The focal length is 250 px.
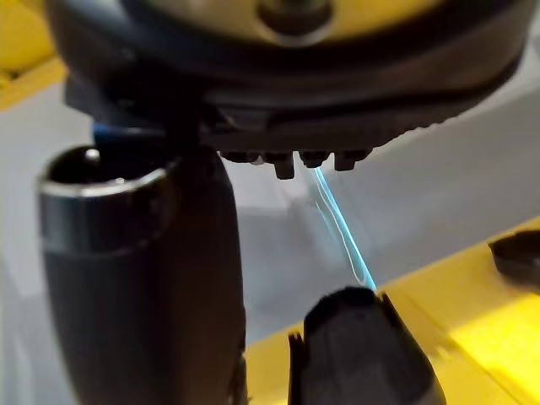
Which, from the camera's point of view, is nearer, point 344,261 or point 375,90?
point 375,90

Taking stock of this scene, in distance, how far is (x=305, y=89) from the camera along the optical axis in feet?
0.16

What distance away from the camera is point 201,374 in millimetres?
62

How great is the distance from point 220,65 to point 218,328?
0.06 metres

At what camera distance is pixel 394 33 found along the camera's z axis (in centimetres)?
4.3

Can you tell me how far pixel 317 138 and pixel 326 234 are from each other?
2.619 feet

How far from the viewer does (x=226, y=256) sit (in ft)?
0.23

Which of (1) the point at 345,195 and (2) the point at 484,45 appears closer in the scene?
(2) the point at 484,45

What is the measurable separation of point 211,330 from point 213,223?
27 millimetres

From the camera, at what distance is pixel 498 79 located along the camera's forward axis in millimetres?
55

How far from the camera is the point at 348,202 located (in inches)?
32.54

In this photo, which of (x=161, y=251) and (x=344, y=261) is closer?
(x=161, y=251)

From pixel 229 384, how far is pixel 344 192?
0.79 meters

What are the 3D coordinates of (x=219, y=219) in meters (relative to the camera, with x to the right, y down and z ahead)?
(-0.015, 0.003, 0.065)

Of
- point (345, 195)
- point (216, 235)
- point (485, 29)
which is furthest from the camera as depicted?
point (345, 195)

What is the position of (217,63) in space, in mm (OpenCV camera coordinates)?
(-11, -26, 45)

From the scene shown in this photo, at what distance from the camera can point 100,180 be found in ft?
0.16

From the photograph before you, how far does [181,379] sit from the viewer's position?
0.188 ft

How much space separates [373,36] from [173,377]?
7.8 cm

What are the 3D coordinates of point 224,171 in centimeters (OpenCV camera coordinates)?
(-1.4, -1.0, 7.0)

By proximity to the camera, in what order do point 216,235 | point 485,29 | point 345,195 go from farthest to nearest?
1. point 345,195
2. point 216,235
3. point 485,29

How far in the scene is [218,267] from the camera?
0.07 meters

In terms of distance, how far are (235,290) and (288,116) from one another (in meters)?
0.05
